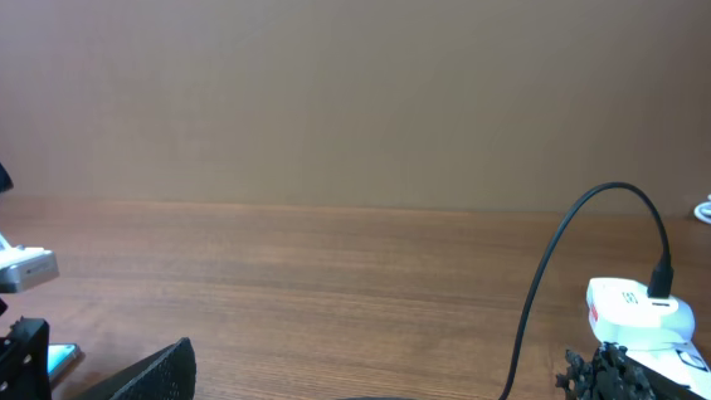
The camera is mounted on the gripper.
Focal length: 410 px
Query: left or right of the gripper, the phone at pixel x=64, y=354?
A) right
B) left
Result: B) left
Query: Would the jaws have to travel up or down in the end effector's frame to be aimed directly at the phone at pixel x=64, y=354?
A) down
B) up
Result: A) down
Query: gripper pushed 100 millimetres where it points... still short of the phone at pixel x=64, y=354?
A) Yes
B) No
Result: A) Yes
